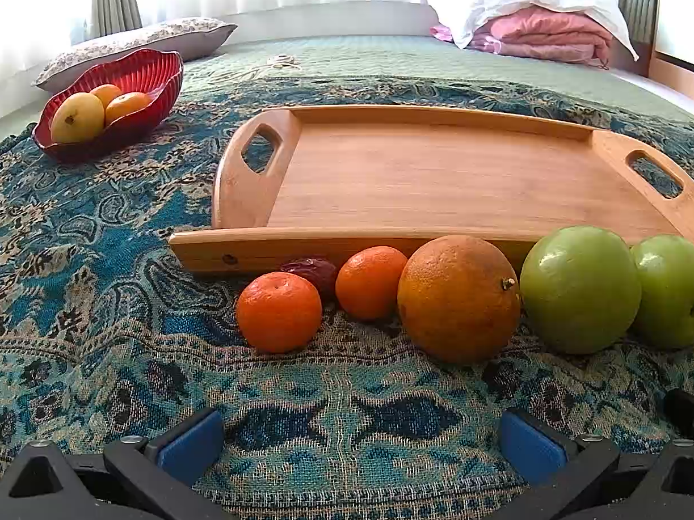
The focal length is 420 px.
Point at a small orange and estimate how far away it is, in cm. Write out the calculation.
Position in the image: (279, 309)
Edge pixels: (235, 312), (321, 312)
Span in the image = 321 - 235 = 86 px
Actual span: about 3.5 cm
Distance = focal length * actual span / span in the image = 420 * 3.5 / 86 = 17.1 cm
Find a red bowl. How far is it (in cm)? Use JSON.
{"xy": [146, 71], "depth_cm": 47.8}
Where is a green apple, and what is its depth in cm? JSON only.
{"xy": [579, 275], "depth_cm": 15.7}
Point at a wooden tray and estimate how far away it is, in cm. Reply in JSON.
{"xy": [352, 178], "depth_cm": 29.2}
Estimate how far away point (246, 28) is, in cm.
141.3
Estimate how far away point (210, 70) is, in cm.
88.1
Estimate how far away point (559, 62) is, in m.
1.138
